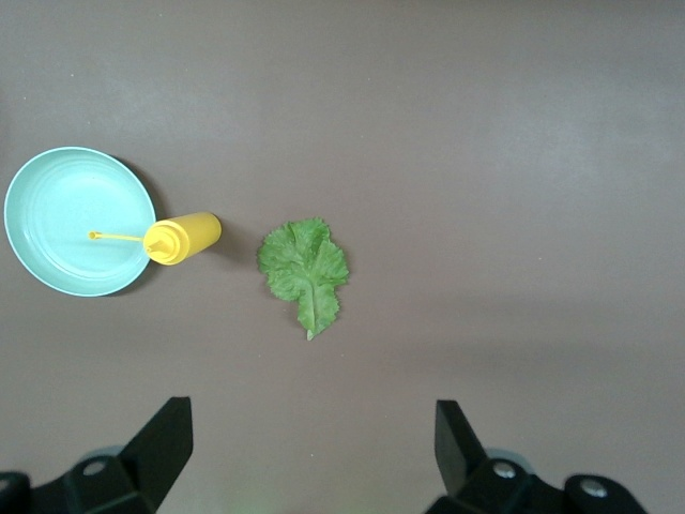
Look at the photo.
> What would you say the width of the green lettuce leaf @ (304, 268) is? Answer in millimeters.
113 mm
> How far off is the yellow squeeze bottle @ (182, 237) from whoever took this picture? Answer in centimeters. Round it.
43 cm
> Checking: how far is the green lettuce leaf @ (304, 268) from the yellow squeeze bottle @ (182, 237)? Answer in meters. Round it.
0.18 m
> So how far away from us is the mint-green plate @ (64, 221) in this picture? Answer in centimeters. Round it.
56 cm
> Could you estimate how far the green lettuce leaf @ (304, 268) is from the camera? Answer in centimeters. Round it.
57 cm
